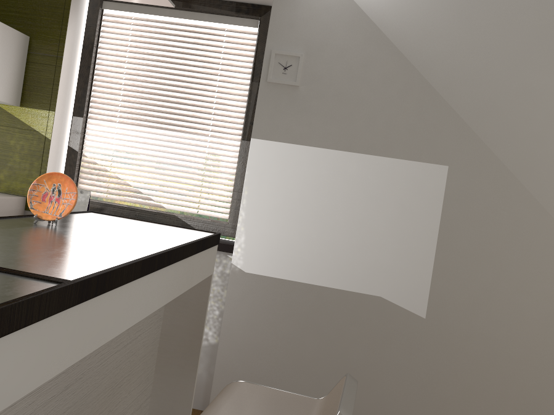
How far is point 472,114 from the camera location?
296 centimetres

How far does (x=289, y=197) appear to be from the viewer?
10.1 ft

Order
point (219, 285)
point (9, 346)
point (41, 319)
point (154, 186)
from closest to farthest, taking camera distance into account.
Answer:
point (9, 346) → point (41, 319) → point (219, 285) → point (154, 186)

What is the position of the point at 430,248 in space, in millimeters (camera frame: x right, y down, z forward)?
(836, 223, 2999)

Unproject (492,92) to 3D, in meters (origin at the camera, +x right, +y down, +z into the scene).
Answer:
(1.15, -0.62, 2.95)

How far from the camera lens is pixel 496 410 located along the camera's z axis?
298cm

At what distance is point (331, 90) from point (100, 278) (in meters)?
2.08

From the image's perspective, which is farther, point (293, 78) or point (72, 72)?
point (72, 72)

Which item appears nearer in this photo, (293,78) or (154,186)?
(293,78)

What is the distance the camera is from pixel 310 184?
120 inches

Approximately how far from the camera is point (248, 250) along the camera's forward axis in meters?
3.11

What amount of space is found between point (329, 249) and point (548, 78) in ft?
4.82

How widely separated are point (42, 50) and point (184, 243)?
6.63 ft

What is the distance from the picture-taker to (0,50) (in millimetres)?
3063

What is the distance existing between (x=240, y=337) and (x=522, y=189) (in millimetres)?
1745

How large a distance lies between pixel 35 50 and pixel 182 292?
2128 mm

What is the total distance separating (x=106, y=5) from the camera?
345 cm

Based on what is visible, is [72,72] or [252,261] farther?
[72,72]

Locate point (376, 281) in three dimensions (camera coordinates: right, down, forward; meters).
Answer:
(0.55, 0.41, 3.03)

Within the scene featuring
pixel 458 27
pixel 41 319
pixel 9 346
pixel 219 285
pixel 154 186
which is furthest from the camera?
pixel 154 186

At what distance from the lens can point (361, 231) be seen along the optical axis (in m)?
3.04

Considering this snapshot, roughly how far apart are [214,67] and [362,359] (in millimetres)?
1961

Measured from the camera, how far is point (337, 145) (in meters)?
3.04
